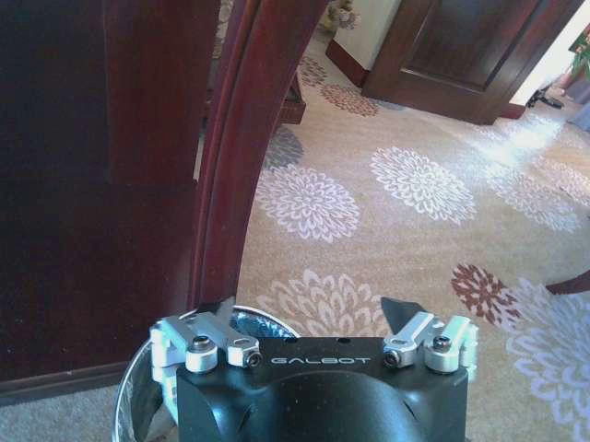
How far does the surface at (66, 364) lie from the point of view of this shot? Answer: Around 51.5 centimetres.
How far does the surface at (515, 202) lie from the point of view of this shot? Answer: Around 148.4 centimetres.
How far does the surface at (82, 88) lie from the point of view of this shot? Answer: Around 62.9 centimetres.
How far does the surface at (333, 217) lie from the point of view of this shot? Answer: Around 103.6 centimetres.
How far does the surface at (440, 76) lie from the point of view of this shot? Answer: Around 182.1 centimetres.
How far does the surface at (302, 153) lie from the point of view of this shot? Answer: Around 123.3 centimetres.
